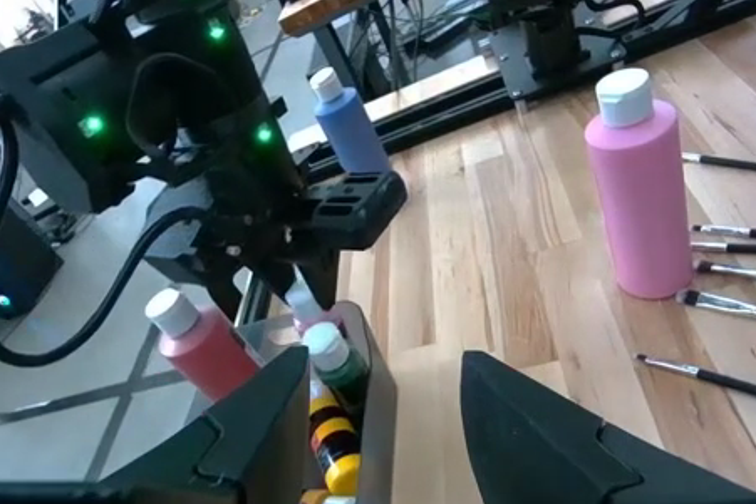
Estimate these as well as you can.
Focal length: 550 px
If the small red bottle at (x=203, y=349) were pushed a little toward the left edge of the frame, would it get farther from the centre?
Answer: yes
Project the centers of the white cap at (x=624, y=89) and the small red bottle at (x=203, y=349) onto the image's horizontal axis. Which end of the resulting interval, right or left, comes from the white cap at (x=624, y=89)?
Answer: right
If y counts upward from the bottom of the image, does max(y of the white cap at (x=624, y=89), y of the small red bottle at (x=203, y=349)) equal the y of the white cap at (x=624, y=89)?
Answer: yes
